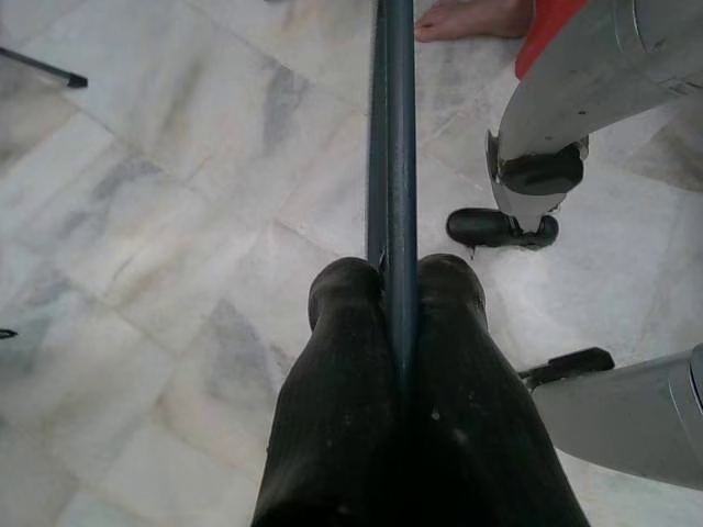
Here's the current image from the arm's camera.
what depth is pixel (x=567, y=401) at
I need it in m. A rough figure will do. 0.39 metres, roughly.
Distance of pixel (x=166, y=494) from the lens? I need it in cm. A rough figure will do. It's about 83 centimetres away.
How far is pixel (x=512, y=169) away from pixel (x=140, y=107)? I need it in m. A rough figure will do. Around 0.82 metres, point to point.
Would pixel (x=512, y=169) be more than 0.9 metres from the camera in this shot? no
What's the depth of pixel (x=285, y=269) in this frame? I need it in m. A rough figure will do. Roughly 0.84 metres.
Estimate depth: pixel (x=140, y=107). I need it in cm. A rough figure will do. Depth: 94 centimetres.
